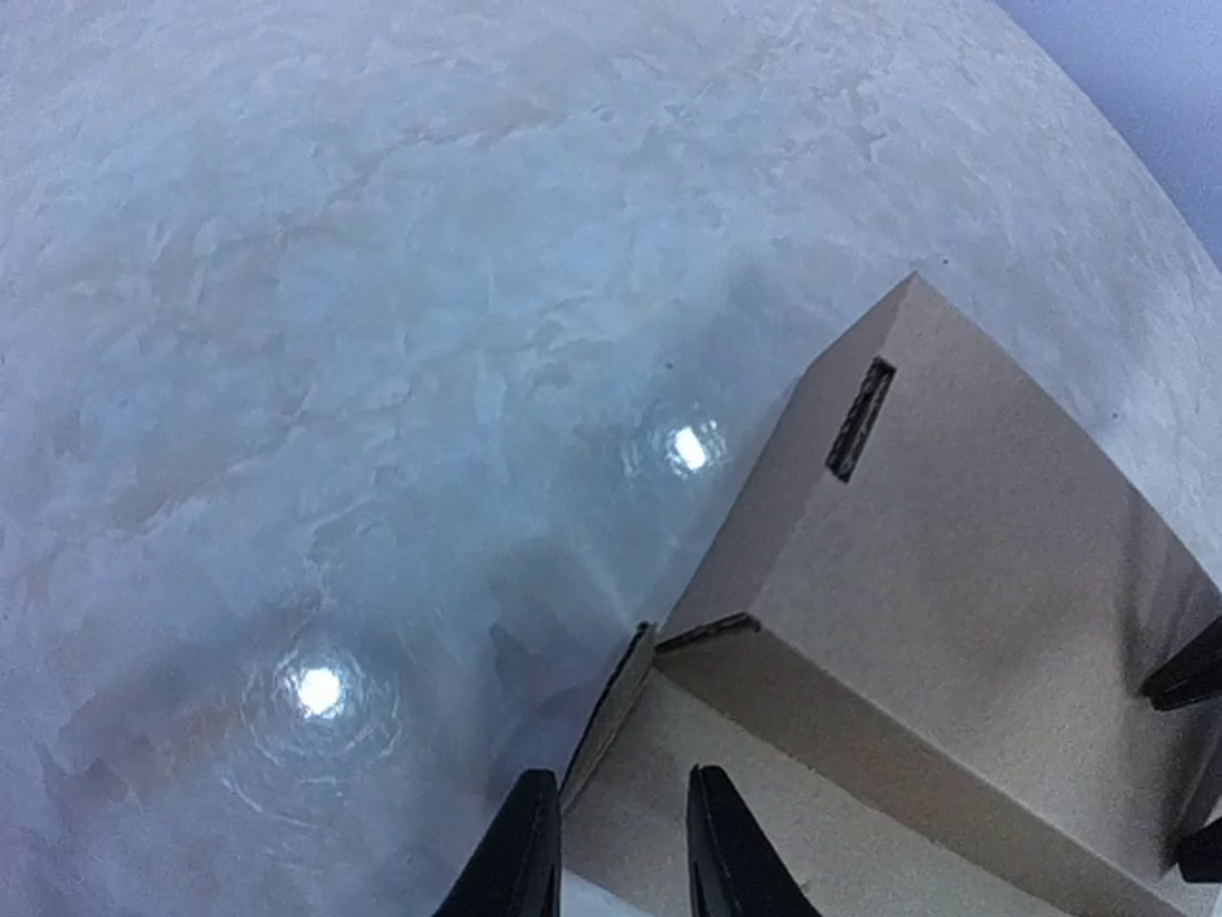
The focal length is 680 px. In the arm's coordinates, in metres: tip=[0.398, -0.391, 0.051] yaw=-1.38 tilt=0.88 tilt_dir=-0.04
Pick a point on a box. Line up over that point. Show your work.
Box: at (930, 606)
Where the gripper would land: (570, 776)
Gap right in the picture ≈ 0.054 m
Gap up in the picture ≈ 0.027 m
Picture right, in the arm's axes = (cos(yaw), sin(yaw)) = (cos(-1.38), sin(-1.38)) = (0.190, -0.982)
Picture up, in the arm's axes = (-sin(yaw), cos(yaw)) = (0.982, 0.190)
Move = gap right * picture right + gap up * picture up = 0.054 * (0.190, -0.982) + 0.027 * (0.982, 0.190) = (0.037, -0.048) m
Target = tip + move = (0.398, -0.391) + (0.037, -0.048) = (0.435, -0.439) m
Length of the move = sqrt(0.037^2 + (-0.048)^2) = 0.061 m
Lined up before the move (within 0.02 m)? 0.061 >= 0.02, so no
